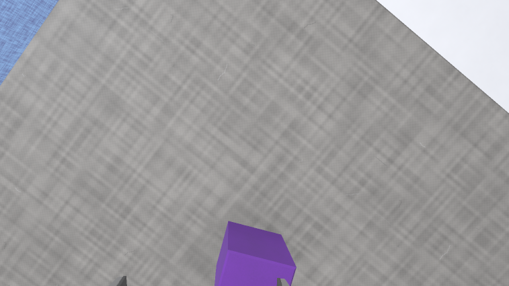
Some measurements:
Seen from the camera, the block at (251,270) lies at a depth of 170 mm.
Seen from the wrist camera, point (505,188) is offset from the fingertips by 219 mm to the right.
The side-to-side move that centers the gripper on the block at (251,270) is 28 mm to the right.
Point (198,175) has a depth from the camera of 218 mm.
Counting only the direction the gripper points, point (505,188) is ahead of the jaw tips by 73 mm.
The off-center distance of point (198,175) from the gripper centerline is 9 mm to the left.
